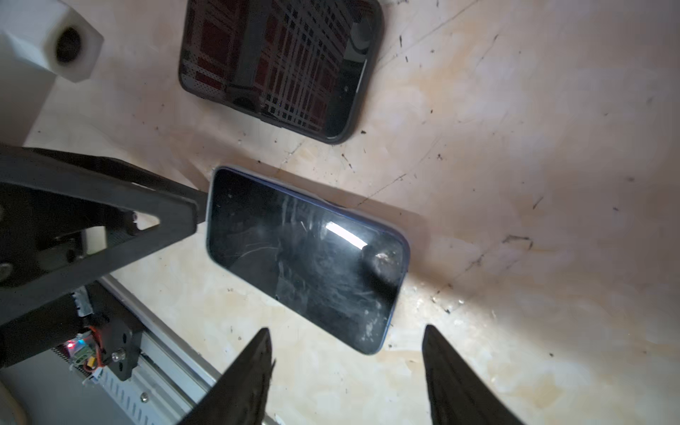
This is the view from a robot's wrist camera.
The image puts the black case located at (284, 66) at a depth of 14.6 centimetres.
The spot at pixel (543, 87) lies at roughly 10.8 centimetres from the camera.
In camera coordinates, the spot at pixel (556, 167) has a depth of 11.0 centimetres.
Relative to the camera, the spot at pixel (486, 106) sits at a depth of 11.7 centimetres.
